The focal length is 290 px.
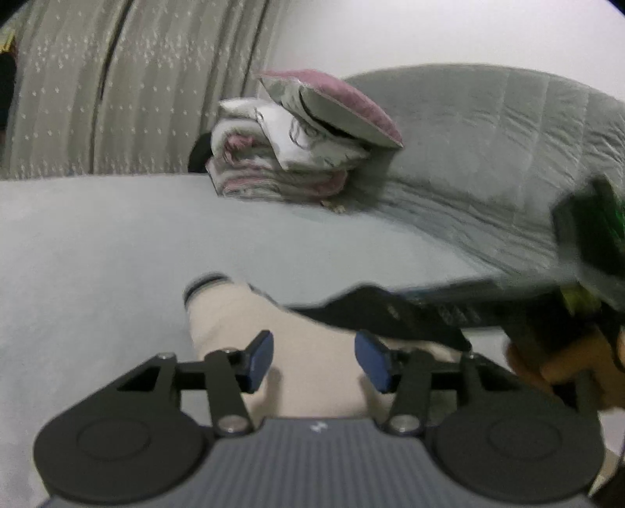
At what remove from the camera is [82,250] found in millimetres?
361

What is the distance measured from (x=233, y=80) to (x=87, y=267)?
2478mm

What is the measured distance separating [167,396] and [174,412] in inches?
0.41

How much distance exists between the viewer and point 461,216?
0.74 metres

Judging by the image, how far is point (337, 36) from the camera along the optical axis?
56.95 inches

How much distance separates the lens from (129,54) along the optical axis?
1.51m

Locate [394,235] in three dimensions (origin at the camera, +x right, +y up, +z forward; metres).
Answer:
(0.194, 0.080, 0.751)

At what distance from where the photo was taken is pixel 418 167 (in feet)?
2.81

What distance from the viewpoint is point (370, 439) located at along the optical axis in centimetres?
5.4

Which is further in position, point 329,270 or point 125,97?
point 125,97

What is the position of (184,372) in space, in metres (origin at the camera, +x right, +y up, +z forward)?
(-0.046, -0.036, 0.085)

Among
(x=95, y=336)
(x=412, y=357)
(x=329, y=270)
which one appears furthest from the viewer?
(x=329, y=270)

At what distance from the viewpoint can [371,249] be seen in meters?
0.62

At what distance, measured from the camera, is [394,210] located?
3.088ft

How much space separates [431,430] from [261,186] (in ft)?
3.27

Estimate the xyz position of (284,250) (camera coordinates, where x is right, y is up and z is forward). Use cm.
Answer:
(-6.9, 2.8, 53.5)

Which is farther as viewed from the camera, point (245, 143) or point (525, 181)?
point (245, 143)

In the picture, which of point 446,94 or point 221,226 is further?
point 446,94

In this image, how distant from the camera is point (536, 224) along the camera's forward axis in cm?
55.2

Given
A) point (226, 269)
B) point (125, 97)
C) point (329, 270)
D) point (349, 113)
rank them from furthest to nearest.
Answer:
1. point (125, 97)
2. point (349, 113)
3. point (329, 270)
4. point (226, 269)

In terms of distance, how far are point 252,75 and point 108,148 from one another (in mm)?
1429

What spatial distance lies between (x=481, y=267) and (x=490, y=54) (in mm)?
857

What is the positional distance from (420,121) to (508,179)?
1.393ft
